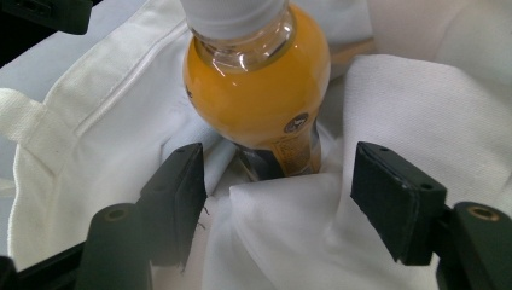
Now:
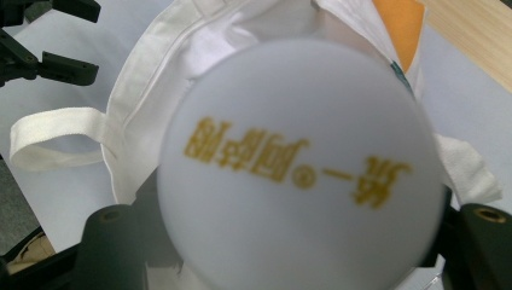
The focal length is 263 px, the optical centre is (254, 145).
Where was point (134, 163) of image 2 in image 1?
[93, 189]
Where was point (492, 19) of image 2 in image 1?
out of view
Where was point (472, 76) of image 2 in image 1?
out of view
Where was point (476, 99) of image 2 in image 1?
out of view
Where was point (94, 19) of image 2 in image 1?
[80, 26]
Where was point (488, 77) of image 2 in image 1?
out of view
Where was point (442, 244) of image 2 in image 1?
on the gripper
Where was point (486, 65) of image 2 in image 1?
out of view
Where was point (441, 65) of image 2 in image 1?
out of view
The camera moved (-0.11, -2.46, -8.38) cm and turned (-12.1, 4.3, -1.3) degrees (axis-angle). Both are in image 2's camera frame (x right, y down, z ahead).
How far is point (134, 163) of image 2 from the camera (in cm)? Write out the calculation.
In image 1: (93, 189)
Lens distortion: small
Corrected for the turn = (93, 189) rotated by (12.1, -4.3, 1.3) degrees = (66, 130)
Shift in x = 66 − 134 = -68 px
Pixels from centre = 66 − 254 = -188 px
Depth = (focal length × move right − pixels from centre × move ahead) / shift = (263 × (-0.11) − (-188) × (-8.38)) / (-68) = (-28.93 − 1575.44) / (-68) = -1604.37 / (-68) = 23.6 cm
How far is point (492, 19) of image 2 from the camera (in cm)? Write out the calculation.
In image 1: out of view, so can't triangulate
Estimated depth ≈ 31.8 cm
